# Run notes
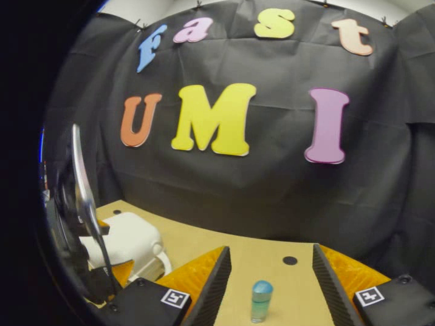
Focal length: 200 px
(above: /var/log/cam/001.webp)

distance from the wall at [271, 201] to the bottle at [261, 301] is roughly 53.4 centimetres
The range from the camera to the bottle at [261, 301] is 30.7 centimetres.
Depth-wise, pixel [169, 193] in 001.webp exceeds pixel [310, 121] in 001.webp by 24.9 centimetres.
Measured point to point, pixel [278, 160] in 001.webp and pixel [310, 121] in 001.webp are 22.6 centimetres apart.
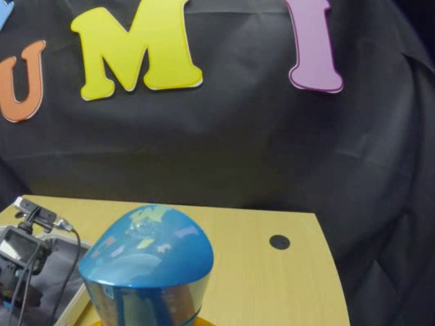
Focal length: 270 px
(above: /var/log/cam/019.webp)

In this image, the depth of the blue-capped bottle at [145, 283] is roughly 6.4 centimetres.
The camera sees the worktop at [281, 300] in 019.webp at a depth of 45.9 centimetres.
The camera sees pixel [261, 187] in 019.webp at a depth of 80.2 centimetres.
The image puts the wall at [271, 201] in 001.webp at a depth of 79.8 centimetres.
